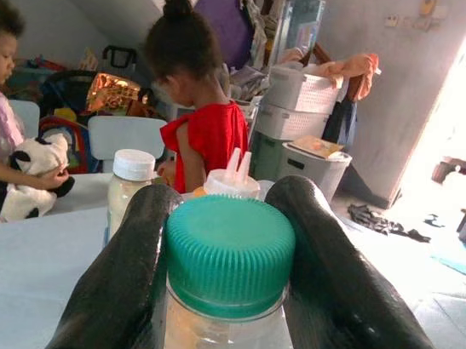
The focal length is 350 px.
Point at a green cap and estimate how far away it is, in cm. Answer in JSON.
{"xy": [230, 245], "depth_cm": 7.3}
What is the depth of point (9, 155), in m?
0.95
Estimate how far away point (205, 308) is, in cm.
7.6
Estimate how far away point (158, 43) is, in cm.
84.4
